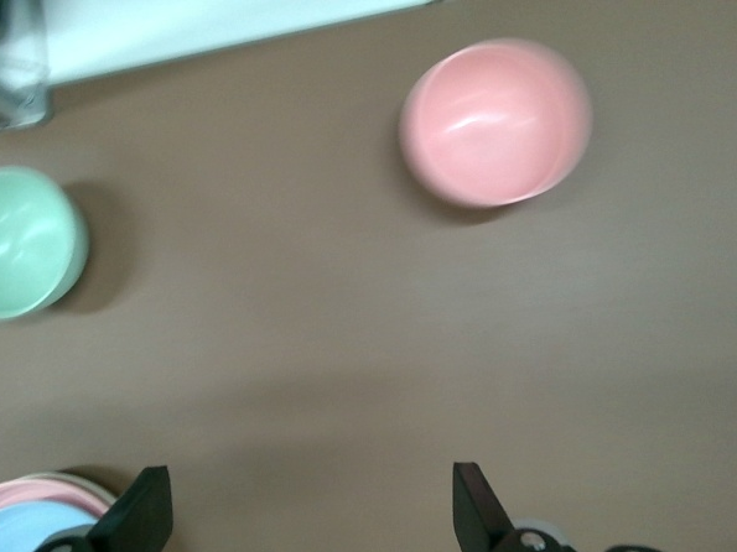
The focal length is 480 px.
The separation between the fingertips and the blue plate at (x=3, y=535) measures forty-two centimetres.
